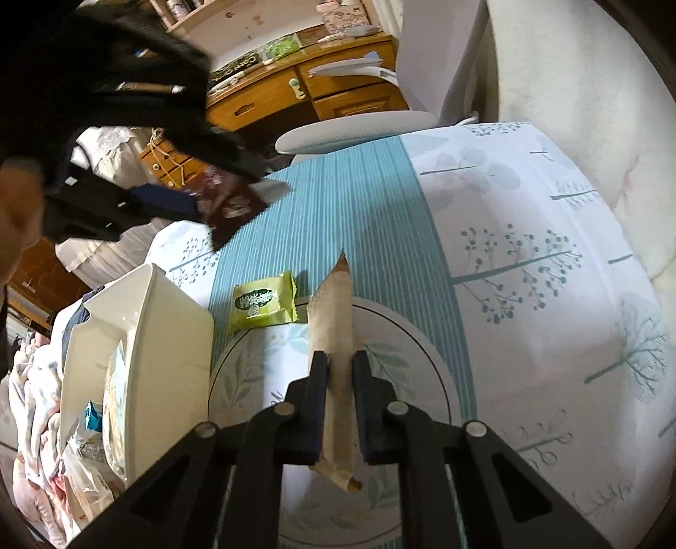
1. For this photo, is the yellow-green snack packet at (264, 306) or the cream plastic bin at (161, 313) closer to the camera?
That's the cream plastic bin.
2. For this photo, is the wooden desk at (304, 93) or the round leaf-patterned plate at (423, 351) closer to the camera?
That's the round leaf-patterned plate.
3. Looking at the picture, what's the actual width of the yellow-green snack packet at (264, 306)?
I'd say 1.6 in.
